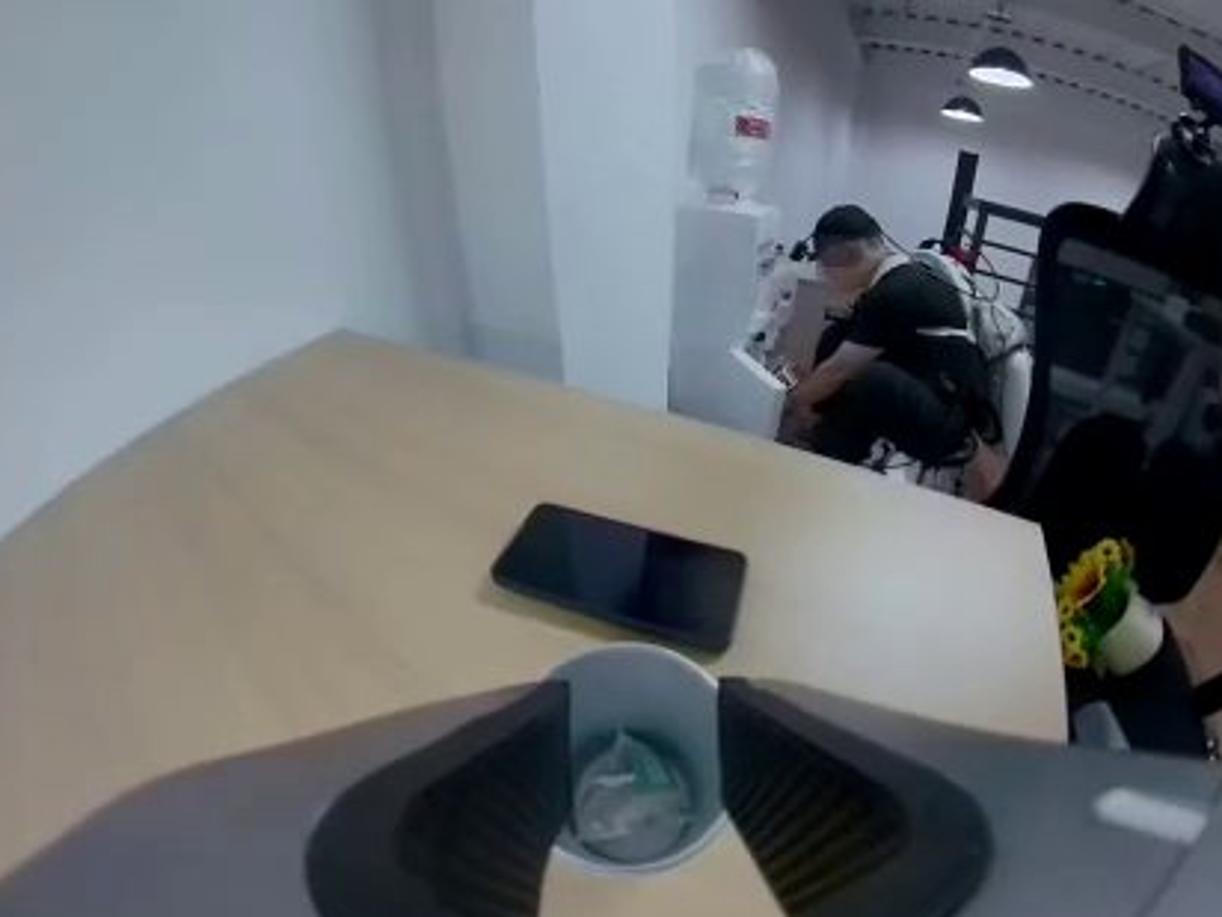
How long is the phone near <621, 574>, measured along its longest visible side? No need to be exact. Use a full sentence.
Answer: Taking its longest dimension, the phone near <621, 574> measures about 6 inches.
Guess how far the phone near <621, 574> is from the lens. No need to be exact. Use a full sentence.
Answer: The camera sees the phone near <621, 574> at a depth of 11 inches.
